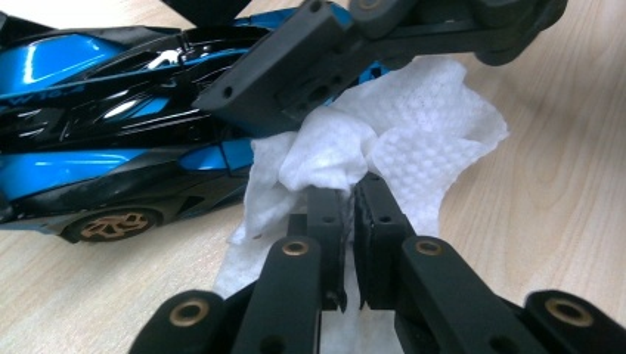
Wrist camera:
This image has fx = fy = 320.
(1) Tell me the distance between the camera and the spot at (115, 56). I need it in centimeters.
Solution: 9.7
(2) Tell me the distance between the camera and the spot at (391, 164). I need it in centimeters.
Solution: 9.3
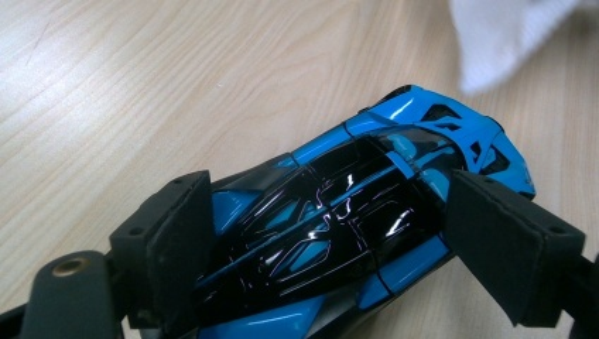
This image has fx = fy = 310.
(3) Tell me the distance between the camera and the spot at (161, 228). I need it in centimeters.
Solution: 6.3
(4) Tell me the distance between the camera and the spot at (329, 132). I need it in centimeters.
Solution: 12.0
